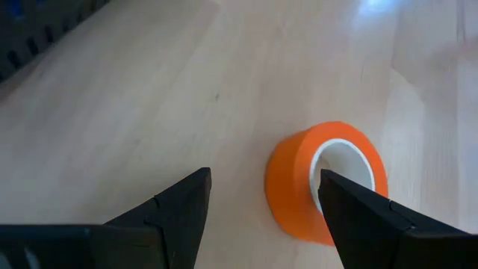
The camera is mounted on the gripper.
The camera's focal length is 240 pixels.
1. Compute the lateral displacement of the orange tape roll seen at x=299, y=187 from the center of the fingertips. In centimetres, please.
Best guess: 1.6 centimeters right.
2. What's the depth to the orange tape roll seen at x=299, y=187? In centimetres, please.
10.7 centimeters or so.
